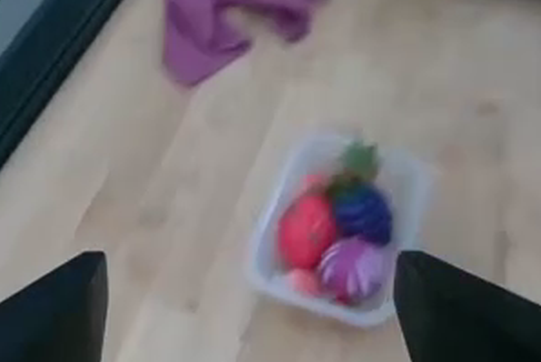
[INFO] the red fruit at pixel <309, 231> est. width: 49 mm
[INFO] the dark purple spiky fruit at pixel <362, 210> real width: 48 mm
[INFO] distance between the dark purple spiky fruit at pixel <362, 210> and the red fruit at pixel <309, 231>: 48 mm
